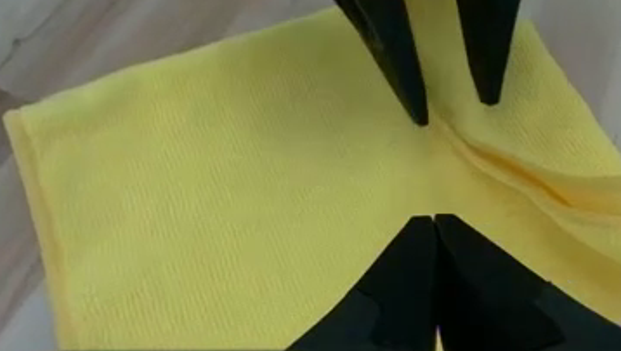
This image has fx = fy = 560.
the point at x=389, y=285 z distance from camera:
74 mm.
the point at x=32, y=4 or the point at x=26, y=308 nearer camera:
The point at x=26, y=308.
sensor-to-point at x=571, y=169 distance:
234 mm.
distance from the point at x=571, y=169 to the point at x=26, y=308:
221 mm.
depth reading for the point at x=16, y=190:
237 mm.
